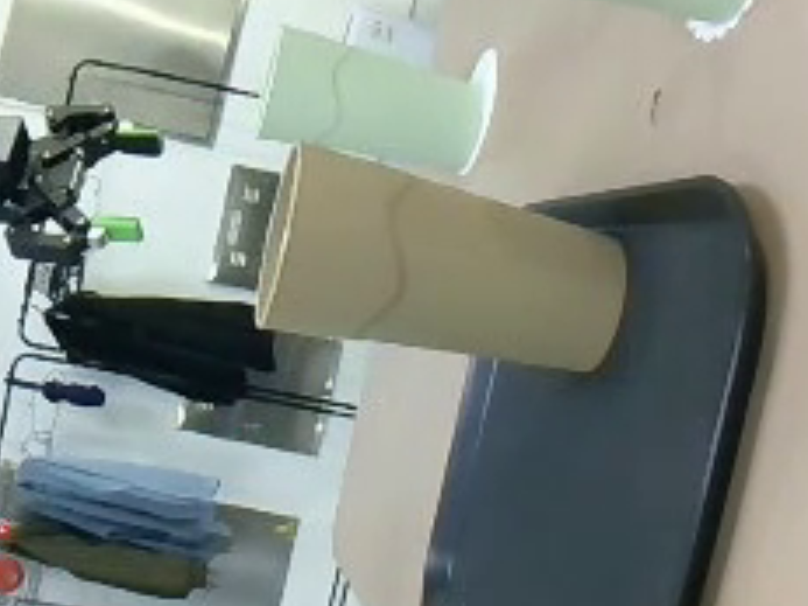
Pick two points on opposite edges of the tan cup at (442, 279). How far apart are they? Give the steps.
Real size ~ 6.9 cm
Opposite edges: (430, 345), (460, 191)
Apparent size = sqrt((460 - 430)**2 + (345 - 191)**2) = 157 px
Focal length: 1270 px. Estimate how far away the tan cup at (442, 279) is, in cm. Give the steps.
Depth = focal length * real size / apparent size = 1270 * 6.9 / 157 = 55.8 cm
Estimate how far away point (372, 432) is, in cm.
109.9
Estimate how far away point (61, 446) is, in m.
4.28
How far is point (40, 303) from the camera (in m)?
4.20
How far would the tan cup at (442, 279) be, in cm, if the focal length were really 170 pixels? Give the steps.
Depth = focal length * real size / apparent size = 170 * 6.9 / 157 = 7.5 cm
